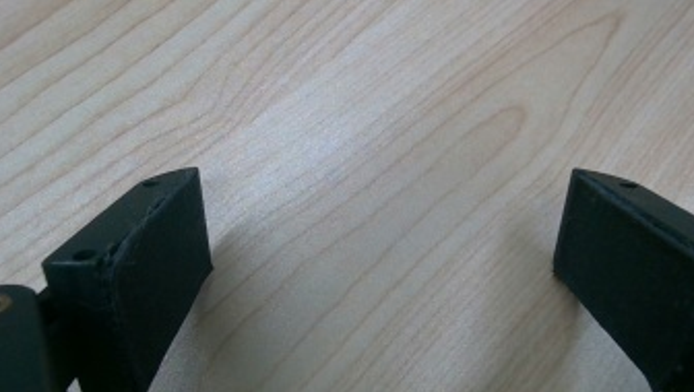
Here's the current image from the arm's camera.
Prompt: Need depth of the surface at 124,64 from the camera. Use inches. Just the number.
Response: 5.0

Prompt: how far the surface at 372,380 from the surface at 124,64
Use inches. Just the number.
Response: 4.2

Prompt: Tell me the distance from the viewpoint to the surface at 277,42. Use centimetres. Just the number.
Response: 13.0

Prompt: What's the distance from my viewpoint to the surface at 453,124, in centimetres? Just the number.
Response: 11.9

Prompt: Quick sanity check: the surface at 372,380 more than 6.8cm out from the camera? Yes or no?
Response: yes

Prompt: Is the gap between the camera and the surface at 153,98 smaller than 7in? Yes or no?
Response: yes

